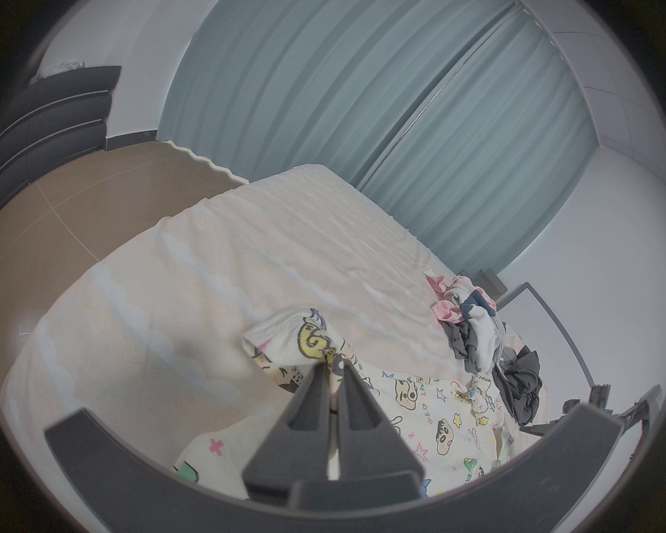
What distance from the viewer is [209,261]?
0.537 ft

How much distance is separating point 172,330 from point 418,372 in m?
0.291

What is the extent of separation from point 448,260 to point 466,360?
140.1 cm

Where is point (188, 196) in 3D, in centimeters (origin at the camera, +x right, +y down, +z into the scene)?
(-77.7, -37.4, 77.3)

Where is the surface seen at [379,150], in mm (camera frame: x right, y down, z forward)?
(294, -735, 1001)

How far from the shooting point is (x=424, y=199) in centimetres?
117.5

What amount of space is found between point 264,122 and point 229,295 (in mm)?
1291

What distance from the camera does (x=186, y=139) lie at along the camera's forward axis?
95.4 cm

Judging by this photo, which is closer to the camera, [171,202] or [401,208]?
[171,202]

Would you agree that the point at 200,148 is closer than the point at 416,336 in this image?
No

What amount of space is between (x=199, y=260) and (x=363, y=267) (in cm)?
27.7

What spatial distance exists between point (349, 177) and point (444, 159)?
2.190 ft

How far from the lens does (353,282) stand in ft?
0.960

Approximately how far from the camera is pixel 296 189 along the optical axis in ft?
1.451

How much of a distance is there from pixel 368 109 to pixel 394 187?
1.766ft

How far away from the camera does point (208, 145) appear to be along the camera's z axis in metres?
1.009

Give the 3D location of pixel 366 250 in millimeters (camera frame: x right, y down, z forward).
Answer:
(79, -38, 421)

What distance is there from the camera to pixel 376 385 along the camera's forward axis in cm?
17.4

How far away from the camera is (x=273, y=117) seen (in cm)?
91.8

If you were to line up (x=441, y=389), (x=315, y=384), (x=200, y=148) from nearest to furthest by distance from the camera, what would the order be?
(x=315, y=384) < (x=441, y=389) < (x=200, y=148)

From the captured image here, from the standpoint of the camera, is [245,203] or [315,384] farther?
[245,203]

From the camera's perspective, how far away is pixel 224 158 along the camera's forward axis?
3.532ft

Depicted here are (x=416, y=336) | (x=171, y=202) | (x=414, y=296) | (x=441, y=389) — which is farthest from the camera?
(x=171, y=202)
